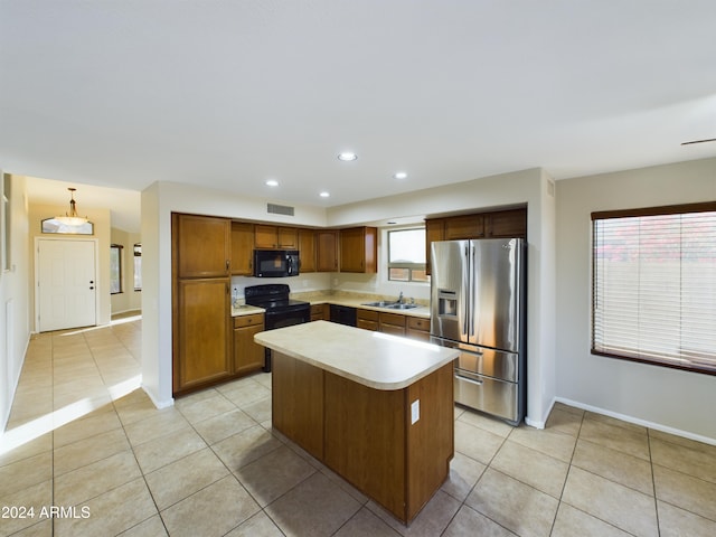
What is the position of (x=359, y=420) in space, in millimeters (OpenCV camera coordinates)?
(11, 1025, 2020)

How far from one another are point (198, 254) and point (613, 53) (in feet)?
12.6

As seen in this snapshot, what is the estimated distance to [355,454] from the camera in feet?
6.77

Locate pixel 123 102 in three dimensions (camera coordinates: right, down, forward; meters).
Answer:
(-1.25, -0.89, 1.59)

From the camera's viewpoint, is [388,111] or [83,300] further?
[83,300]

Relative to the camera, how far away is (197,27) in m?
1.08

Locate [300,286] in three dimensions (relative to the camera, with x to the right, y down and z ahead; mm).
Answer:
(-1049, 336, 5441)

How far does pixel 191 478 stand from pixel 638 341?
4.11 m

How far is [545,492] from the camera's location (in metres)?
2.06

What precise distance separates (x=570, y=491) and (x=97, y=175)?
4.80 m

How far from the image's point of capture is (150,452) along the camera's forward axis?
8.20 ft

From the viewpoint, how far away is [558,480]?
217cm

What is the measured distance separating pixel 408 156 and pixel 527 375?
2364 mm

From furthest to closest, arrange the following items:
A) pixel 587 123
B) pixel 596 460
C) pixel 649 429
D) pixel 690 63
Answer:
pixel 649 429 > pixel 596 460 > pixel 587 123 > pixel 690 63

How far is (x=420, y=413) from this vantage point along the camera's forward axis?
191cm

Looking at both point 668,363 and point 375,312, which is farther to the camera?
point 375,312

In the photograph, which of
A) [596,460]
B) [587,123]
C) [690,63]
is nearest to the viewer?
[690,63]

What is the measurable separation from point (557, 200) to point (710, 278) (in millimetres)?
1374

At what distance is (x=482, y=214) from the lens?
348 cm

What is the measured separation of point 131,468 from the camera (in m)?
2.31

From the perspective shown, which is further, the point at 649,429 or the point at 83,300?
the point at 83,300

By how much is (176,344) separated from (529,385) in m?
3.77

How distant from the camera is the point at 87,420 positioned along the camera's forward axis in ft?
9.85
